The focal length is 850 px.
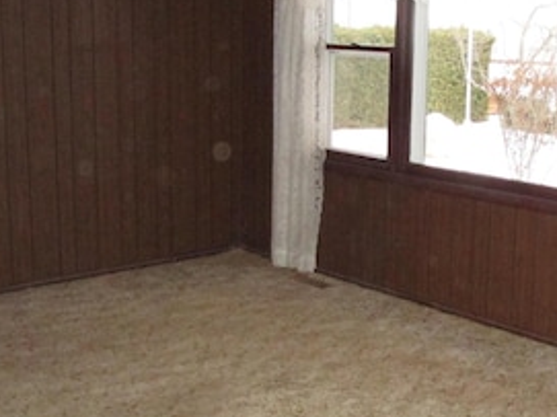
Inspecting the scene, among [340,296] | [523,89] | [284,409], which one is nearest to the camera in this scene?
[284,409]

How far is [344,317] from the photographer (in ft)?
15.5

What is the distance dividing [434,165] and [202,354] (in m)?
1.70

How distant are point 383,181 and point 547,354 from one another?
4.85 ft

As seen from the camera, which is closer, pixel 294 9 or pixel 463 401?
pixel 463 401

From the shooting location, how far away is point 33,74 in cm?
516

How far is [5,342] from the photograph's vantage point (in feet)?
14.6

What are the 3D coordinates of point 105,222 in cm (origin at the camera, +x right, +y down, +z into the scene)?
(-108, 9, 557)

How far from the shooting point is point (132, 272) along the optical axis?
222 inches

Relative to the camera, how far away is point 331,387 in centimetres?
382

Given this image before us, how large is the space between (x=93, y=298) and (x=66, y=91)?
1.27 m

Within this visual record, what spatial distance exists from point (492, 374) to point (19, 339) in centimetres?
237

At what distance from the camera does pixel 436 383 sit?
3835 mm

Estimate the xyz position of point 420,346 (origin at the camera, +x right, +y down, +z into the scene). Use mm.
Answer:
(727, 702, 4290)

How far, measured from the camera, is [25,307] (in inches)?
196

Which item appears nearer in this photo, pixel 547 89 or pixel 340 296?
pixel 547 89

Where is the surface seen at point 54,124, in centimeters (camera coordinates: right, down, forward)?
(-133, -51, 528)

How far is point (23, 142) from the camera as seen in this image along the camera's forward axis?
17.0 ft

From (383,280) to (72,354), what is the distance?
1.87 m

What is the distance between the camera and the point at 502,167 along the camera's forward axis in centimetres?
448

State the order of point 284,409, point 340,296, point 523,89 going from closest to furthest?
point 284,409 → point 523,89 → point 340,296

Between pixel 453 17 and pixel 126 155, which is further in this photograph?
pixel 126 155

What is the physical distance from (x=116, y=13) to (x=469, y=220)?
8.36 feet
